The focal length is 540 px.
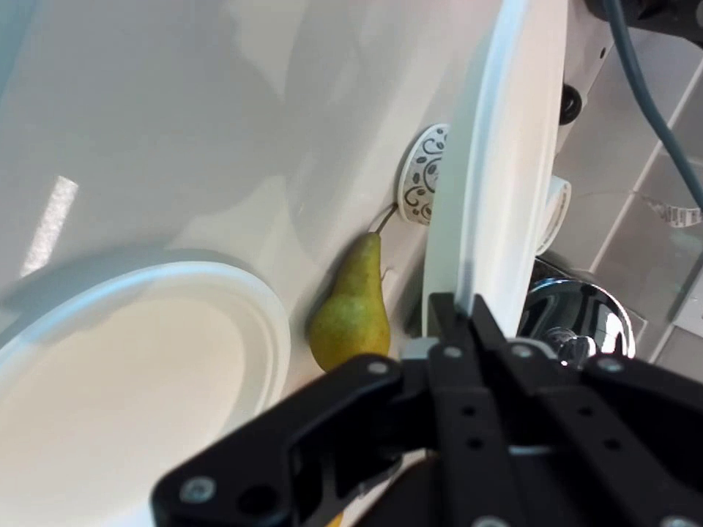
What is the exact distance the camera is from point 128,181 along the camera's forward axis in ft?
0.87

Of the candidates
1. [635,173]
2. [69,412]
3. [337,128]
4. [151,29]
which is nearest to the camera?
[151,29]

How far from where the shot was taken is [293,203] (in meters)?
0.36

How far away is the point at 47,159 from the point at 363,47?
0.655 ft

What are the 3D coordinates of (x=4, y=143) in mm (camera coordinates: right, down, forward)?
(-140, -48, 219)

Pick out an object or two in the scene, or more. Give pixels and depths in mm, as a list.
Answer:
- counter [183,146]: 278 mm

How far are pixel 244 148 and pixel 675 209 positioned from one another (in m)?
0.53

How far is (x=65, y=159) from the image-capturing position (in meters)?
0.24

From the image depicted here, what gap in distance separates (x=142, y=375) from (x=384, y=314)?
7.20 inches

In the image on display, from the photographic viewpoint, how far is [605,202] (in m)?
0.65

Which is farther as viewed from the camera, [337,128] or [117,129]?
[337,128]

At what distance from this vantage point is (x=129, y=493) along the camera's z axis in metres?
0.36

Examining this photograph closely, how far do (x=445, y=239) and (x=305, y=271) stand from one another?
0.805 ft

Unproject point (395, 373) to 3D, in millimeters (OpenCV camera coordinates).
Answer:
(10, 24, 118)

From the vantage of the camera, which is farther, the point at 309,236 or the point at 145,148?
the point at 309,236

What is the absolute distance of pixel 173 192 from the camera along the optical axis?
0.938 feet

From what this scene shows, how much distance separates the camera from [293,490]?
0.09 meters

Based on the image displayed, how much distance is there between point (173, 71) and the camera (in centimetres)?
25.7
